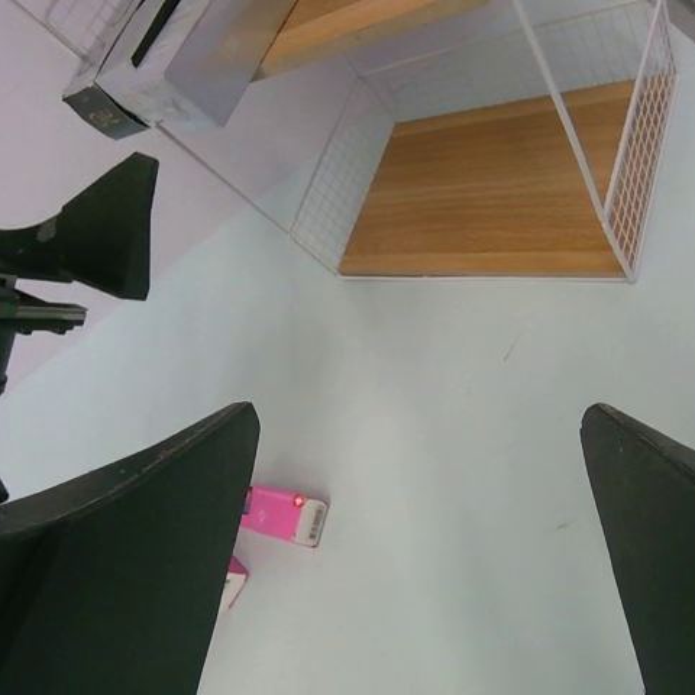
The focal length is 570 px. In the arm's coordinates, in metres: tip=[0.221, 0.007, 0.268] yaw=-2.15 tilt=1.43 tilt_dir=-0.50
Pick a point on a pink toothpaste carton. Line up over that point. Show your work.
Pink toothpaste carton: pixel (285, 514)
Going straight down, the gripper lands at: (644, 558)
Gap right in the image ≈ -0.259 m
Gap up in the image ≈ 0.051 m
Image right, in the arm's axes = (cos(yaw), sin(yaw)) = (cos(-2.15), sin(-2.15)) = (-0.547, -0.837)
Image up, in the arm's axes = (-sin(yaw), cos(yaw)) = (0.837, -0.547)
Move = gap right × image right + gap up × image up = -0.259 × (-0.547, -0.837) + 0.051 × (0.837, -0.547) = (0.184, 0.189) m
Goal = tip + move = (0.221, 0.007) + (0.184, 0.189) = (0.405, 0.196) m
Length of the move = √(0.184² + 0.189²) = 0.264 m
Lined up to begin with (within 0.02 m)? 0.264 ≥ 0.02, so no
